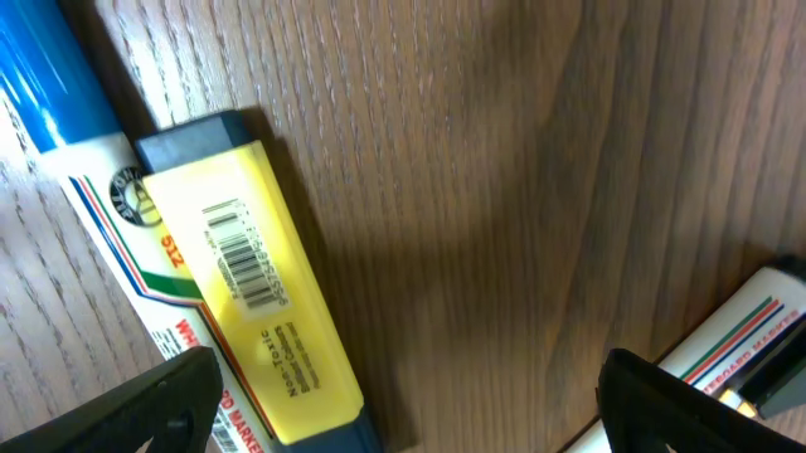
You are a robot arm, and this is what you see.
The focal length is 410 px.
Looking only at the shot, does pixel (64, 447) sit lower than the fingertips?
Yes
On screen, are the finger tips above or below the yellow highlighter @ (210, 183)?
Below
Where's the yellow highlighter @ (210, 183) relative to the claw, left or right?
Left
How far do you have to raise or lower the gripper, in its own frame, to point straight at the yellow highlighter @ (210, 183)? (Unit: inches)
1.7 inches up
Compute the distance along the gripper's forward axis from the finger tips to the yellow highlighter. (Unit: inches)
Approximately 0.4 inches
